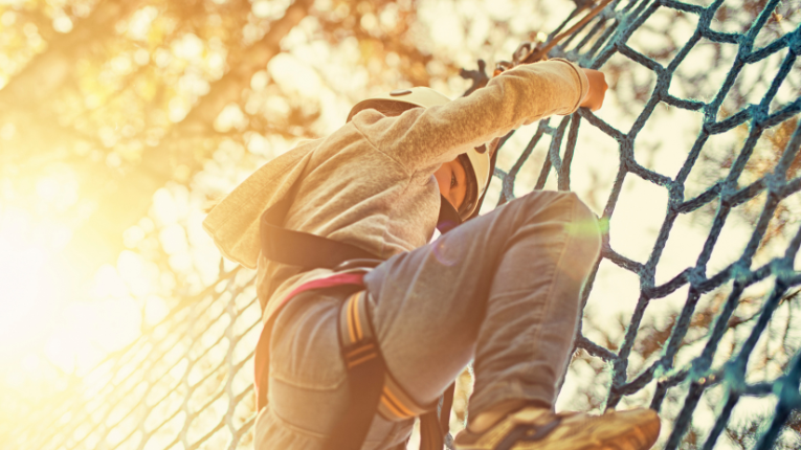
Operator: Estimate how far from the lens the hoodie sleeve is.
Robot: approx. 101.4 cm
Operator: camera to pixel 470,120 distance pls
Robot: approx. 101.0 cm
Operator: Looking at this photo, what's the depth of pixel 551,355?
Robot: approx. 74.3 cm
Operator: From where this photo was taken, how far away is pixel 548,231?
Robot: approx. 79.7 cm
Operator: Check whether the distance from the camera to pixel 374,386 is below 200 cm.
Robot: yes
